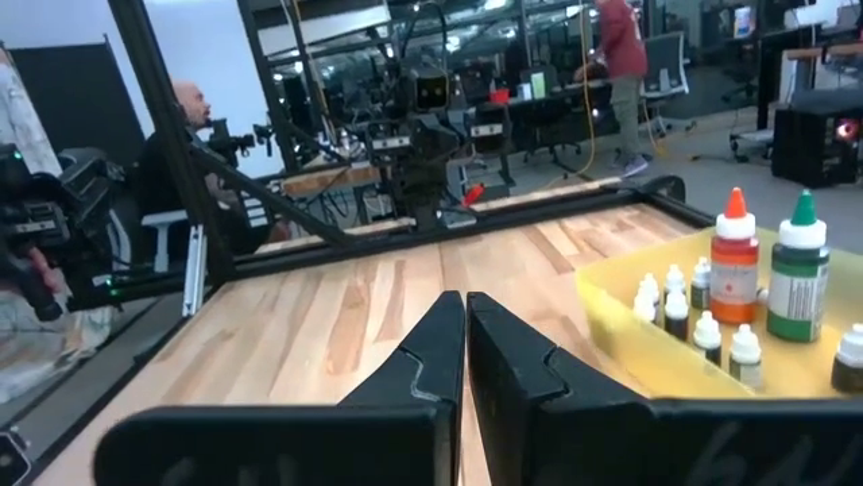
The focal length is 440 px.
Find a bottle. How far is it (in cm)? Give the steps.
Position in the image: (801, 251)
Edge pixels: (792, 341), (807, 190)
Size in pixels = √((807 − 792)² + (341 − 190)²) = 152 px
Actual size ≈ 12.2 cm
Distance from the camera = focal length × actual size / size in pixels = 440 × 12.2 / 152 = 35.3 cm
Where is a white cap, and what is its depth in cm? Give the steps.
Position in the image: (850, 353)
Edge pixels: (849, 330), (849, 366)
Size in pixels = 366 − 330 = 36 px
Actual size ≈ 2.4 cm
Distance from the camera = focal length × actual size / size in pixels = 440 × 2.4 / 36 = 29.3 cm
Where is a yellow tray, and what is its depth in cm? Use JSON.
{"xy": [669, 369], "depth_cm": 29.9}
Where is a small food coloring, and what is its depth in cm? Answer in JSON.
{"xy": [745, 362], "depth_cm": 30.9}
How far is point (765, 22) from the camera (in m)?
3.59
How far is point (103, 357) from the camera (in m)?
2.47
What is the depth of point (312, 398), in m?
0.41
